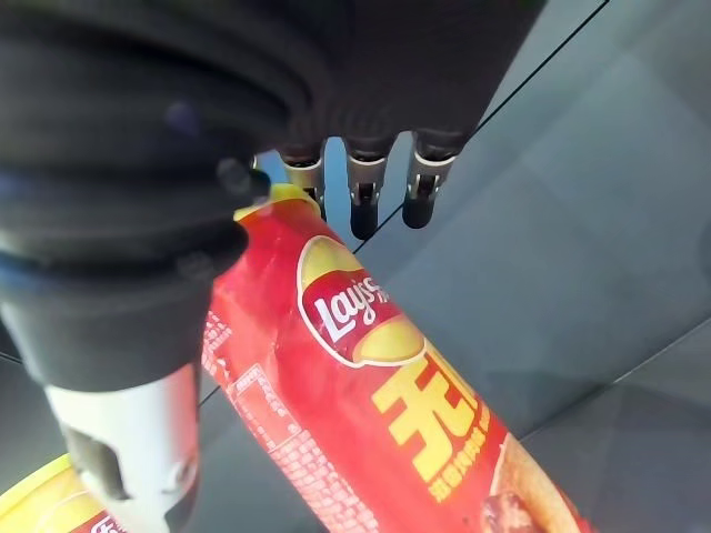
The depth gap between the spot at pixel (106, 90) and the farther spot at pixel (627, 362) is 22.1 centimetres.
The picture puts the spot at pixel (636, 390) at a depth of 25.5 centimetres.
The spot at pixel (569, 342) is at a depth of 27.1 centimetres.
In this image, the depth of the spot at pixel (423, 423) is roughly 8.4 centimetres.
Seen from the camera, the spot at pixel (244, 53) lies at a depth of 4.6 centimetres.
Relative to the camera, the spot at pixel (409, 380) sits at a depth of 8.9 centimetres.
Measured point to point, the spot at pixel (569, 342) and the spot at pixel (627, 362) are 4.1 centimetres apart.
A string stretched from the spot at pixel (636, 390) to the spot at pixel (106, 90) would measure 34.2 centimetres.
